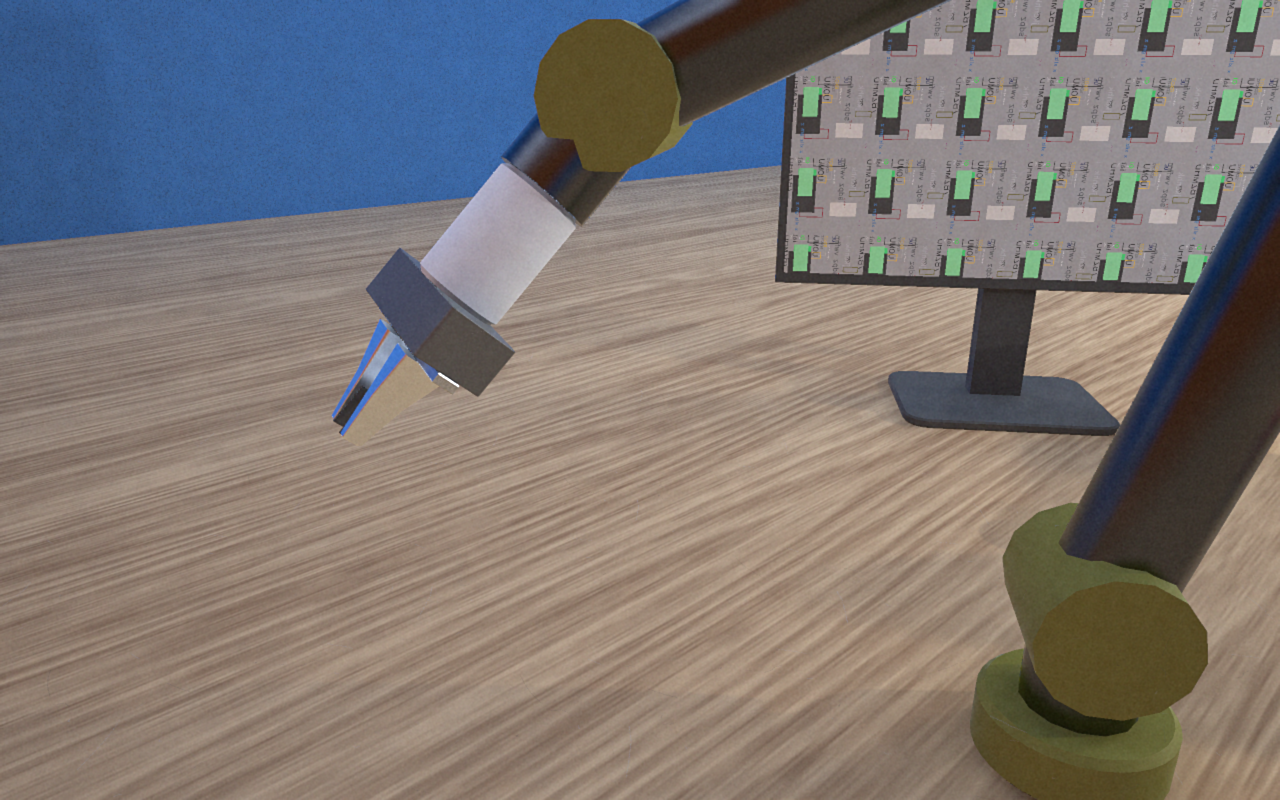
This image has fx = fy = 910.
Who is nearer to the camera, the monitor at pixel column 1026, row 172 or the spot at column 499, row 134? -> the monitor at pixel column 1026, row 172
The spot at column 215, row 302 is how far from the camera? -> 145.6 cm
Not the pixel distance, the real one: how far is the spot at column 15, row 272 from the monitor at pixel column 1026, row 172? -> 170.9 cm
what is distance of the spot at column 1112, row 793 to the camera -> 44.4 cm
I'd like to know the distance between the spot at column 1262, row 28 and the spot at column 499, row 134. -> 216.3 cm
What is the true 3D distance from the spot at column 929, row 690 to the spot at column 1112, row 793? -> 11.8 cm
